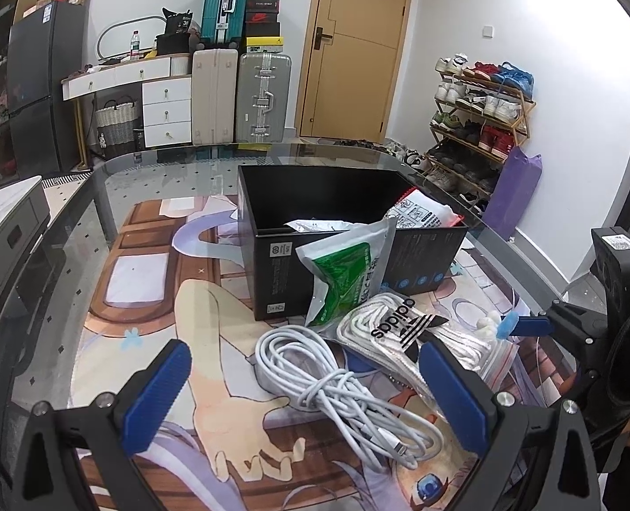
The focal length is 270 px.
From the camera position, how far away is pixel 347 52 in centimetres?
188.0

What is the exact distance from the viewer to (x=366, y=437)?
11.3 centimetres

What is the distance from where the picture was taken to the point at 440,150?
1661 millimetres

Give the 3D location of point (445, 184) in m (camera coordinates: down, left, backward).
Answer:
(-0.497, -0.911, -1.697)

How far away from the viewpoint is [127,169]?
0.453 m

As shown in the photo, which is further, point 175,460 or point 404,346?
point 404,346

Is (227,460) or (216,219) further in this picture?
(216,219)

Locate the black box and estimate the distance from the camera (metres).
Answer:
(277, 273), 0.167 metres

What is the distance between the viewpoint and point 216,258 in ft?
0.777

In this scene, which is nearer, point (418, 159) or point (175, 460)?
point (175, 460)

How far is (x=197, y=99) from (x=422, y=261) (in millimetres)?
1829

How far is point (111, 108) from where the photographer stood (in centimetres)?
127.3

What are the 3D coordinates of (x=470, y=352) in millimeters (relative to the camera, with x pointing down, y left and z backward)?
(59, -97, -141)

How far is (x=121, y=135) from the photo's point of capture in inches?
56.58

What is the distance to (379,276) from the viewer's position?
0.616 ft

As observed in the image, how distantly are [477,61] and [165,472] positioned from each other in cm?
227.2

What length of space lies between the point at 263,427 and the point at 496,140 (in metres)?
1.660

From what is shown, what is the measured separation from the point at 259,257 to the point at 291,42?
2350 mm
